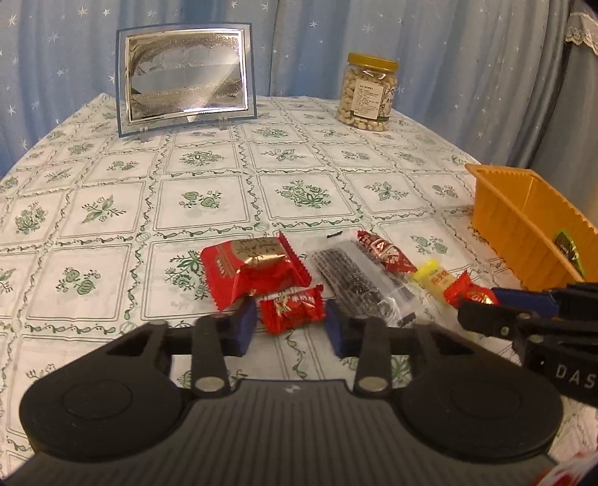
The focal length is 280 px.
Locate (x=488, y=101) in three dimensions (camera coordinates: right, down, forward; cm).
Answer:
(84.3, -57.9, 87.2)

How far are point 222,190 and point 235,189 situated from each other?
13 millimetres

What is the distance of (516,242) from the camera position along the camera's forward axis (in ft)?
0.684

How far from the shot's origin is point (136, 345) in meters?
0.079

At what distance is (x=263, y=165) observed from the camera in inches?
12.35

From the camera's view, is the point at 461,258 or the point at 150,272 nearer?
the point at 150,272

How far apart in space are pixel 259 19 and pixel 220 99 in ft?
0.976

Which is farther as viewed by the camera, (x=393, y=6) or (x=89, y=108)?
(x=393, y=6)

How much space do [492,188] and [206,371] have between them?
28.0 centimetres

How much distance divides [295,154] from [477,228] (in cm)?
24.1

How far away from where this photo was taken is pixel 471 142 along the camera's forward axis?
3.323 feet

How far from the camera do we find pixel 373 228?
0.831 ft

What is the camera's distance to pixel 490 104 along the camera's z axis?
87.6 cm

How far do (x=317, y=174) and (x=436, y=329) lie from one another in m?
0.250

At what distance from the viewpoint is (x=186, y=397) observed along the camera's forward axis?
0.182 feet

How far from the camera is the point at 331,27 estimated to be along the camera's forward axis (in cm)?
59.1

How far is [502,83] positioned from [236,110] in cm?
116.1

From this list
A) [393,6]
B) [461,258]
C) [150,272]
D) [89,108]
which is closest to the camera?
[150,272]

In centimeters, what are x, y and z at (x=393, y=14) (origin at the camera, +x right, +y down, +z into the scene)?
(27.0, -59.0, 52.8)

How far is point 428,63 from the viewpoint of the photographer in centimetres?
71.2

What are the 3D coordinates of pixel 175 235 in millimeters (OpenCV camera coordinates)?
(-95, -1, 214)

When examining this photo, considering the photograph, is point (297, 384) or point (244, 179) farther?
point (244, 179)

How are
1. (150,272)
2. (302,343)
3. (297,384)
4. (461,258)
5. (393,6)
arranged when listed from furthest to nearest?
(393,6) > (461,258) > (150,272) > (302,343) > (297,384)
